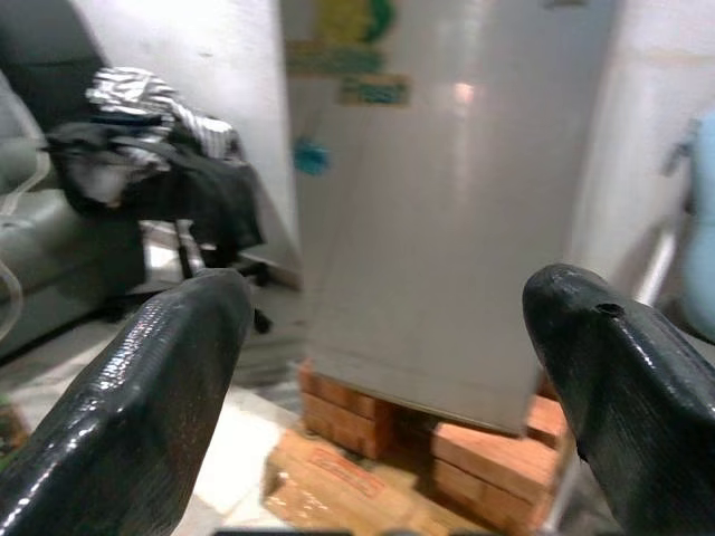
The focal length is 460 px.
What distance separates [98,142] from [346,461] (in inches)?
36.02

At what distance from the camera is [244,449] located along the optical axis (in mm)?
1054

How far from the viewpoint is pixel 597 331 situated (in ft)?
0.247

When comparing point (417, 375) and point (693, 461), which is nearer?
point (693, 461)

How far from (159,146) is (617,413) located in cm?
122.3

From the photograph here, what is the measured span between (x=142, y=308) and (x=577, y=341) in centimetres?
7.6

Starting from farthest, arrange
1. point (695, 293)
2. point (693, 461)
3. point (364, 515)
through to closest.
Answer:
point (364, 515) > point (695, 293) > point (693, 461)

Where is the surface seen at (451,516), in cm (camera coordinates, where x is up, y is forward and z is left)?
(-49.1, 89.0, -17.8)

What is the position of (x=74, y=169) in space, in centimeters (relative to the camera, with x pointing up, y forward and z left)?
(24.0, 104.1, 67.9)

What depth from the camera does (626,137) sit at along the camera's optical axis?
3.041ft

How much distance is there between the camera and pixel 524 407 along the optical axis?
0.807m

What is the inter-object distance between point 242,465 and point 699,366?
3.584 ft

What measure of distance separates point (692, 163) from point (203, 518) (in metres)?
1.138

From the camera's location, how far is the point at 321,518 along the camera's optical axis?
89.6 centimetres

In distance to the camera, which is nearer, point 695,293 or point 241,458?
point 695,293

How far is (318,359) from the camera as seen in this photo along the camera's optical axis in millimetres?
953

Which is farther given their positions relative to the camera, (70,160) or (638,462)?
(70,160)

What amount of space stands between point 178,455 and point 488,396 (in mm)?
821

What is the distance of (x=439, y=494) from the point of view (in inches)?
36.56

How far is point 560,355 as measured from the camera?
0.087 metres

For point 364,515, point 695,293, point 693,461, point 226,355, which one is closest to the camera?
point 693,461

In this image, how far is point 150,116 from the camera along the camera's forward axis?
1184 mm

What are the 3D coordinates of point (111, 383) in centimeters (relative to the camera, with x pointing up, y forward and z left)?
(-1.5, 6.0, 3.4)
